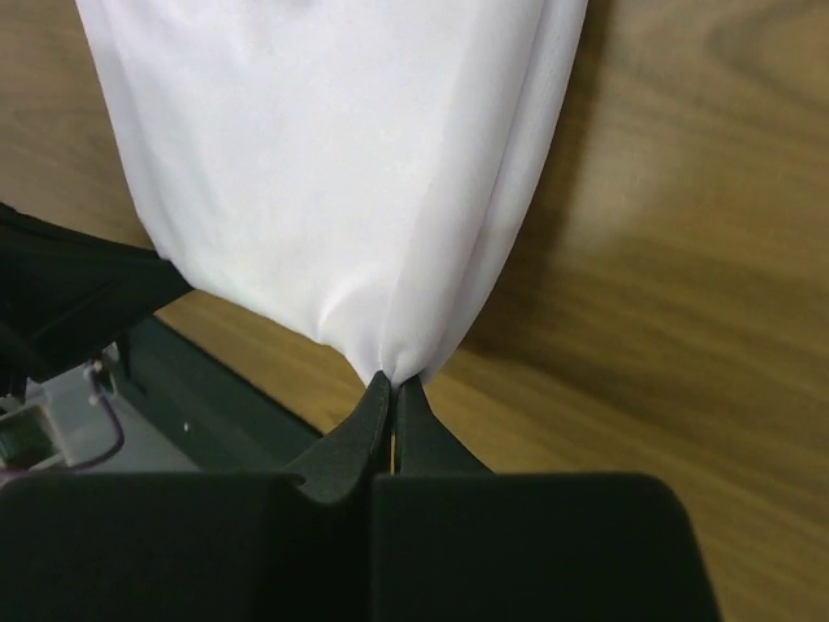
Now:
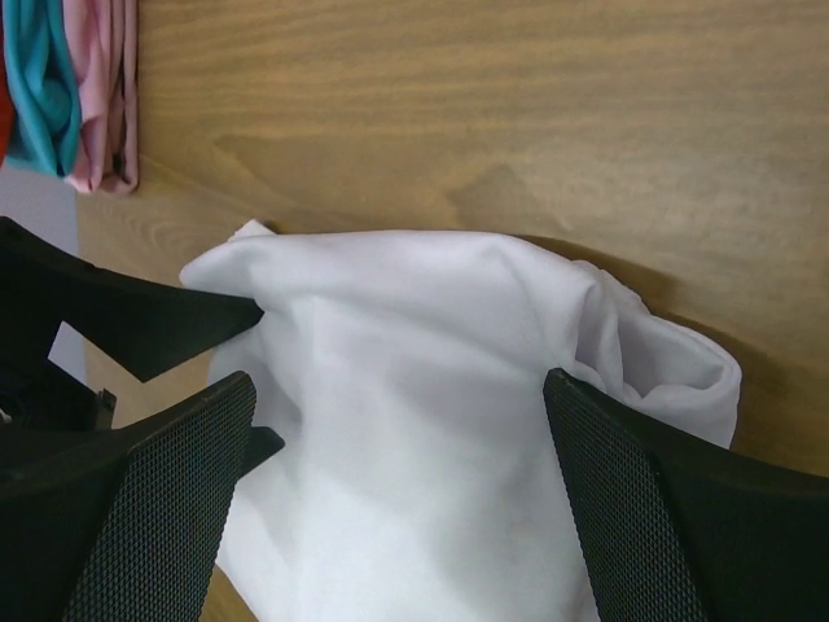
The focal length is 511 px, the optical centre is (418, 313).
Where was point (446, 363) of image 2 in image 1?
out of view
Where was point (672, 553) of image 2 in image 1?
on the gripper
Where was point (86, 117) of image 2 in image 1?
out of view
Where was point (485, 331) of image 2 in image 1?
out of view
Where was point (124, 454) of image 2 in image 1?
on the gripper
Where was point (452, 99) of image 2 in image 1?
out of view
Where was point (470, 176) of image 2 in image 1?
out of view
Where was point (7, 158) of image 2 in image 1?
out of view
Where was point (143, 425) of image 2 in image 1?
on the gripper
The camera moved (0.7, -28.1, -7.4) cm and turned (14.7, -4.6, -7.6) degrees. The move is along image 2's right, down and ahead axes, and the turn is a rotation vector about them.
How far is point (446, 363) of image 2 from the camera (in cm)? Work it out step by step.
Same point in image 1: out of view, so can't triangulate
Depth ≈ 16.9 cm
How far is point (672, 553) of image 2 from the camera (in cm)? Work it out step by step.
Same point in image 1: it moves with the camera, so can't triangulate
Depth ≈ 7.5 cm
